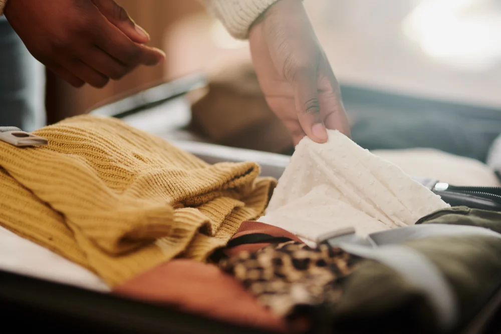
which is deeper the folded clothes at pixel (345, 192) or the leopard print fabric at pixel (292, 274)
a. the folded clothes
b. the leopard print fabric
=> a. the folded clothes
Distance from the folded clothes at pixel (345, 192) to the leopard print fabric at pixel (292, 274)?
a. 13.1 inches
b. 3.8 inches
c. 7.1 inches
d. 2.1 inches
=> c. 7.1 inches
